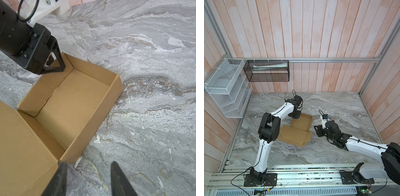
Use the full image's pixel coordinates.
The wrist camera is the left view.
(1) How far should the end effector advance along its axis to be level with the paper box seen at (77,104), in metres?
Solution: 0.16 m.
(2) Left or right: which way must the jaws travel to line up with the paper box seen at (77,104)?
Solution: Left.
